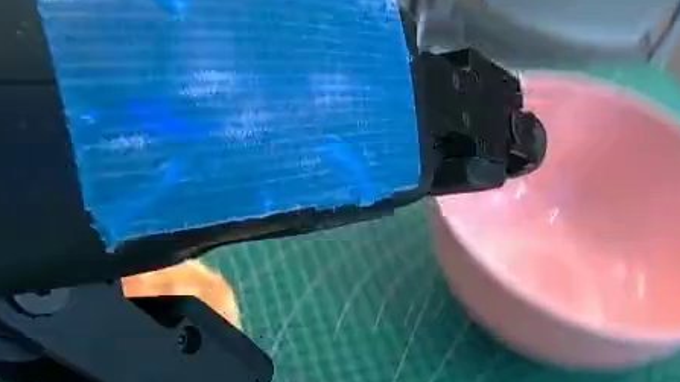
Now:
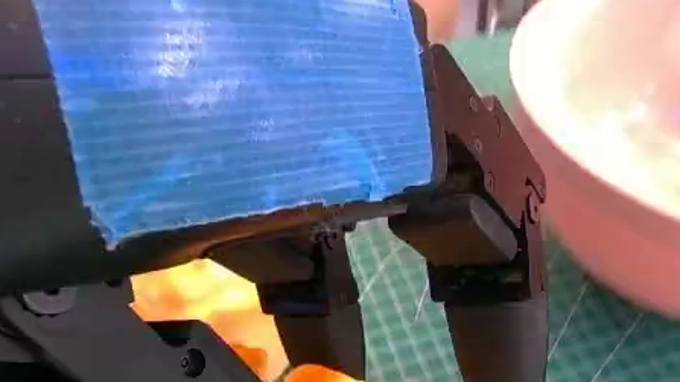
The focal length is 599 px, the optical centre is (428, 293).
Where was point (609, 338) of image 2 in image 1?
[482, 363]
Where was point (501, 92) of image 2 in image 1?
hidden
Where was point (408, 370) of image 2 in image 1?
[324, 380]
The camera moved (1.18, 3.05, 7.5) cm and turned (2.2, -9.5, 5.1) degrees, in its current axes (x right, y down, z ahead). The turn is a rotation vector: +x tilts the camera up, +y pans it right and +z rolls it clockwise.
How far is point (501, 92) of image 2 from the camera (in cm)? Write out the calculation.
Match in image 1: hidden, so can't triangulate
Depth by eye: about 38.9 cm
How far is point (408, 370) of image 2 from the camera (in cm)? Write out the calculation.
Match in image 1: (324, 380)
Lens distortion: small
With the camera's turn undone = (324, 380) rotated by (-2.2, 9.5, -5.1) degrees = (433, 407)
Disparity in y = 407 - 370 = 37 px
Pixels from centre = 407 - 293 = 114 px
Depth = (focal length * move down - pixels from centre * move ahead) / disparity = (599 * 3.05 - 114 * 7.5) / 37 = (1826.95 - 855) / 37 = 971.95 / 37 = 26.3 cm
